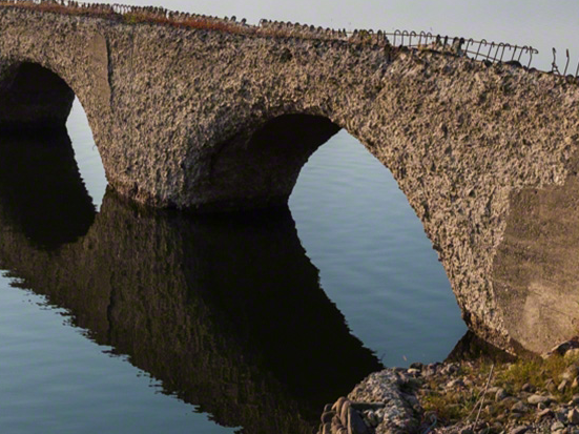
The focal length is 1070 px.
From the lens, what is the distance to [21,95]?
36652 millimetres

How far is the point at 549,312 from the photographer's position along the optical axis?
1676 centimetres

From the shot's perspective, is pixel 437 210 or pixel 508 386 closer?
pixel 508 386

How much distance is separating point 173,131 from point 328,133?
3.73 m

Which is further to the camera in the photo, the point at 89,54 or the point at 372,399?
the point at 89,54

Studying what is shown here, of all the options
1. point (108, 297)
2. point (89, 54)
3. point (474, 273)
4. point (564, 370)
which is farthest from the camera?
point (89, 54)

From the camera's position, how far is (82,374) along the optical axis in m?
18.0

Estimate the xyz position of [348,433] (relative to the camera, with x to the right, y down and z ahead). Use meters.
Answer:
(0.72, 2.70, 13.59)

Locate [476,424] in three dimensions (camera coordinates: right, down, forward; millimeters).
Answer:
(2231, 2480, 13182)

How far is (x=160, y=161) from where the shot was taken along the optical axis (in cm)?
2611

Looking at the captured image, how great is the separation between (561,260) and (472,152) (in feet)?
7.51

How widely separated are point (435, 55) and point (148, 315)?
766 centimetres

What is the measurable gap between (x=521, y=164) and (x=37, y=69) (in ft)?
75.1

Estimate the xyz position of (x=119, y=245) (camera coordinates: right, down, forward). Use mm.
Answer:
(-4075, 677, 25348)

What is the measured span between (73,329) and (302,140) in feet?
27.7

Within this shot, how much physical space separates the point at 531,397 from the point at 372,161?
20.5 m

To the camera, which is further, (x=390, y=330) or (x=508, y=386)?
(x=390, y=330)

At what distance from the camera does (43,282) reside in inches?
905

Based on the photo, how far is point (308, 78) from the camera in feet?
68.0

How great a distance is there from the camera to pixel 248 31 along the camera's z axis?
23.1 meters

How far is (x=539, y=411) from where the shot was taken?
523 inches

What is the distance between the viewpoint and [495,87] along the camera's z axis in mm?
16920

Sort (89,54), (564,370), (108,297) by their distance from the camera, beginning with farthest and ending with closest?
(89,54) → (108,297) → (564,370)
